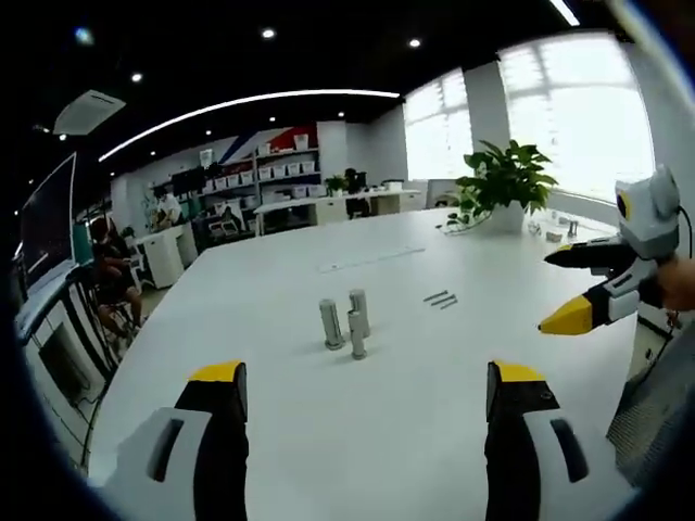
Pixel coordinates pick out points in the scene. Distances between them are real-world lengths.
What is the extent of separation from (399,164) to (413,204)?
1.664 metres

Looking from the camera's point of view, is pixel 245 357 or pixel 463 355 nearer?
pixel 463 355

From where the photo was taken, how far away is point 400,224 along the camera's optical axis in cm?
98.8

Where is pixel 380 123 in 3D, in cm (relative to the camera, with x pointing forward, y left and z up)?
(479.2, -46.5, 340.5)

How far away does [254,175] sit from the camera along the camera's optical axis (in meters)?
4.391

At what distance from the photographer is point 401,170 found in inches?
176.36

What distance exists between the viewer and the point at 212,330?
31.6 centimetres

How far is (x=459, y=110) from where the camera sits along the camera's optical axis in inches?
101.69

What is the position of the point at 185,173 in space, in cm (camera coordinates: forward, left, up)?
(272.5, 288.1, 149.6)

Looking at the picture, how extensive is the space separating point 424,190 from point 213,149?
479.5cm

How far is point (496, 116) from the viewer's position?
196.9cm

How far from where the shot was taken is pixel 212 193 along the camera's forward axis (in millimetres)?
4188

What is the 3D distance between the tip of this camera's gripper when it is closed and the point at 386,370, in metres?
0.136

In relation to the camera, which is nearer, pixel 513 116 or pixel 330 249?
pixel 330 249

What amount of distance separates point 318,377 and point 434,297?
0.234 m

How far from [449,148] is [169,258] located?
4.389 meters

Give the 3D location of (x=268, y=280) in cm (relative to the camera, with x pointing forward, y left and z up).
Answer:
(50.4, 21.4, -3.7)

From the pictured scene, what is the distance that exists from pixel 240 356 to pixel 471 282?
1.360ft

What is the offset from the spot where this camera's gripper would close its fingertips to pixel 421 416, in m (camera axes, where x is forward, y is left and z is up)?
(0.057, -0.052, -0.081)

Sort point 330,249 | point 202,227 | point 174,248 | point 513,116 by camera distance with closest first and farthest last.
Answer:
point 330,249 < point 513,116 < point 174,248 < point 202,227

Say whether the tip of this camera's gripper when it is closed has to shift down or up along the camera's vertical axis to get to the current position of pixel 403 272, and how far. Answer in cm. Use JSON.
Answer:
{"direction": "up", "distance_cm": 4.0}

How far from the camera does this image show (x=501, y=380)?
0.247 ft

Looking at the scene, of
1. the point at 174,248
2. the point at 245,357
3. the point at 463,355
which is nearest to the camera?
the point at 463,355

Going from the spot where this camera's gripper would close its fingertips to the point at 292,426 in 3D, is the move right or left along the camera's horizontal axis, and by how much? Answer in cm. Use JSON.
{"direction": "left", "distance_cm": 6.8}

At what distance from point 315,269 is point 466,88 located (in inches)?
129.31

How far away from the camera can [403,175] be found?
443.4cm

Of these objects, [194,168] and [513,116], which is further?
[194,168]
